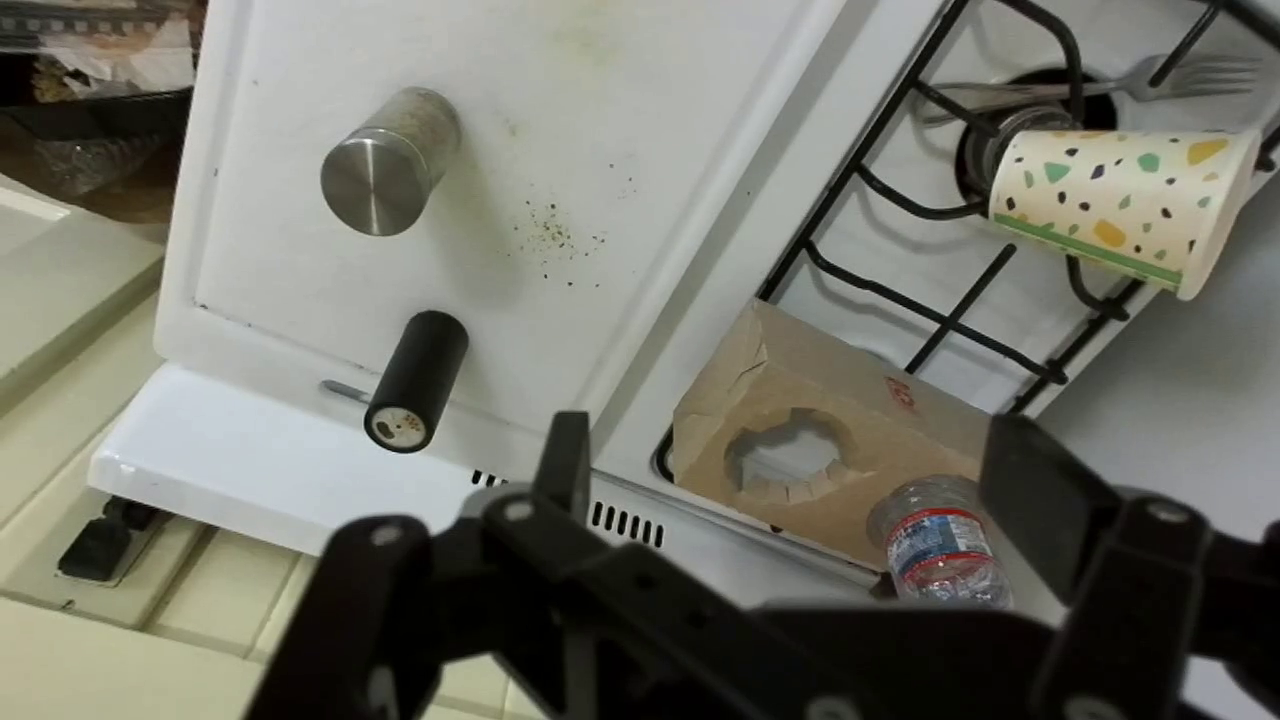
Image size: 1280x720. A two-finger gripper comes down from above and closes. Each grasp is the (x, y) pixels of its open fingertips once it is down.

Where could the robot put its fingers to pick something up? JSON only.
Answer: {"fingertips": [[363, 373], [462, 412]]}

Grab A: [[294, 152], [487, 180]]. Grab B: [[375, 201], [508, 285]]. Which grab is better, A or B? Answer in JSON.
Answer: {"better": "A", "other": "finger_hits_object"}

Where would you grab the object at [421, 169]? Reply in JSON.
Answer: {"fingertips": [[330, 115], [448, 214]]}

